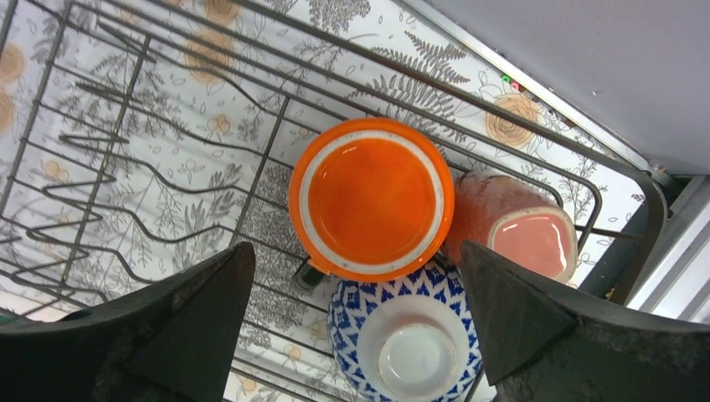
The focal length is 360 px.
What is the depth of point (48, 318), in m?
0.299
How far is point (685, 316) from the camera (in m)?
0.287
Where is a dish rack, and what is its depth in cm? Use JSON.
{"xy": [110, 112], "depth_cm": 28.3}
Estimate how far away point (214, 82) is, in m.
0.280
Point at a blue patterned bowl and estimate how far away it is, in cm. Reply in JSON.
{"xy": [400, 322], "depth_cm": 21.5}
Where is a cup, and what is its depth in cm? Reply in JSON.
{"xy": [371, 188], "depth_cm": 17.9}
